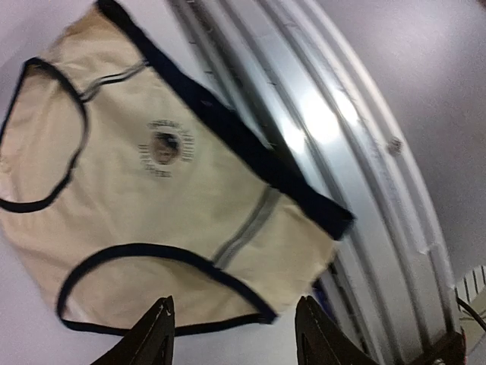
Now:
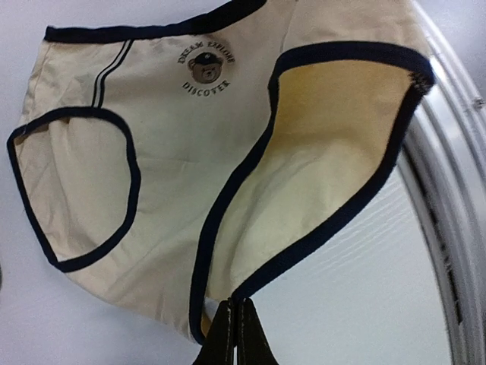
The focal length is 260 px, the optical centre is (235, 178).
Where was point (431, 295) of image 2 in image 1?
hidden
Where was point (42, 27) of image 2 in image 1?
out of view
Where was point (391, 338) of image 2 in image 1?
out of view
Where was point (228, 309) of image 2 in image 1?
on the gripper
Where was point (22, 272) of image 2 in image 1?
out of view
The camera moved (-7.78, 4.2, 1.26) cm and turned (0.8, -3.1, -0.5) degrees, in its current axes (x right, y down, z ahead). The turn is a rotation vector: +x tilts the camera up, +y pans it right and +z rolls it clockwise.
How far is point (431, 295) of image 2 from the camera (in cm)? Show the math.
Match in image 1: hidden, so can't triangulate
Depth by eye ≈ 14.4 cm
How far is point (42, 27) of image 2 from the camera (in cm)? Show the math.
Match in image 1: out of view, so can't triangulate
Depth by eye ≈ 19.2 cm
